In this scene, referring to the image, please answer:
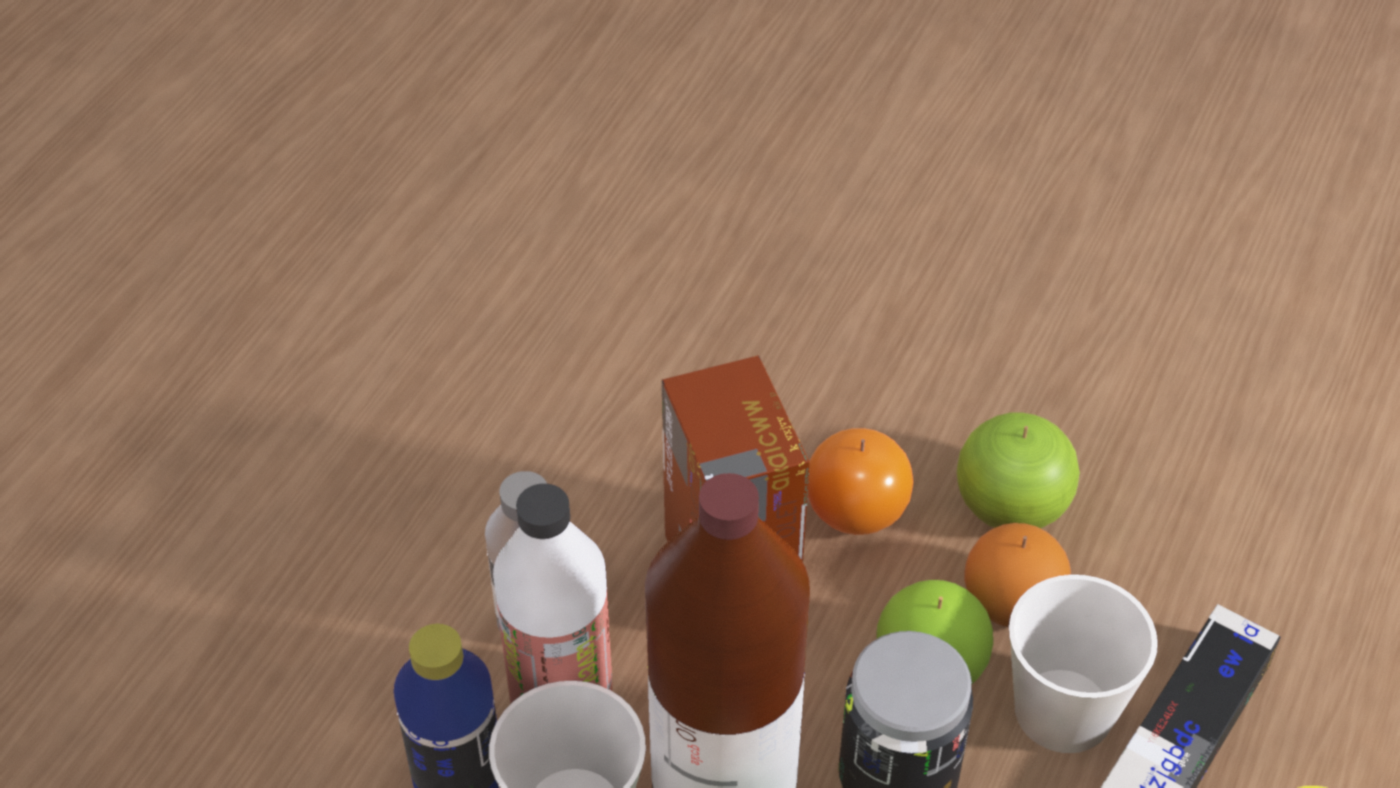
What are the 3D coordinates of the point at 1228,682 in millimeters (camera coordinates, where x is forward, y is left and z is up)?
(1264, -332, -181)

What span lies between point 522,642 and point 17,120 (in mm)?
756

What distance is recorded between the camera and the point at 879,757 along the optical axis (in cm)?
118.1

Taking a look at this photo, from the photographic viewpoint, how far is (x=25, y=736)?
4.197ft

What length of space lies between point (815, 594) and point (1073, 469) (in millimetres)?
192

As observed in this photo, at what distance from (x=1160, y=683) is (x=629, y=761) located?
354mm

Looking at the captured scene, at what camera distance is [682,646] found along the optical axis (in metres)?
1.048

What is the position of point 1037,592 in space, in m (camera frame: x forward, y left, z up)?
(1.250, -0.210, -0.123)

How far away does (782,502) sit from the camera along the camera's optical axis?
4.060 ft

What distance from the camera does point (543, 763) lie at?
124.7 cm

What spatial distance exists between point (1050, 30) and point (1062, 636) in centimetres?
65.4

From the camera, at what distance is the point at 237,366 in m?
1.484

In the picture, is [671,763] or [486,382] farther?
[486,382]

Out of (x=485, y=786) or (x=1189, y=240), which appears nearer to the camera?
(x=485, y=786)

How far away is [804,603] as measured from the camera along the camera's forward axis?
3.481 feet

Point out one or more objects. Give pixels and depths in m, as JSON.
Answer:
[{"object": "bottle", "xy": [726, 647], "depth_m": 1.041}, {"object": "jar", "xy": [905, 714], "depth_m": 1.161}]

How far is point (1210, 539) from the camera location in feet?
4.529

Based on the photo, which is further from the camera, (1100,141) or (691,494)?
(1100,141)
